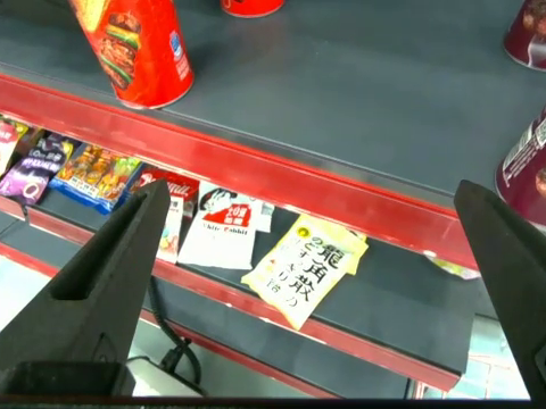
the spot at (139, 55) distance to camera - 25.9 cm
the spot at (214, 141) distance from viewpoint - 28.6 cm
Euclidean distance the spot at (347, 65) to the spot at (366, 227) - 14.7 cm
the spot at (137, 230) camera distance - 9.6 cm
estimated 3D distance, the spot at (137, 230) to the spot at (139, 55) - 20.4 cm
lens-to-spot at (347, 65) distance - 32.1 cm
the spot at (431, 85)–the spot at (214, 141) distance - 18.1 cm
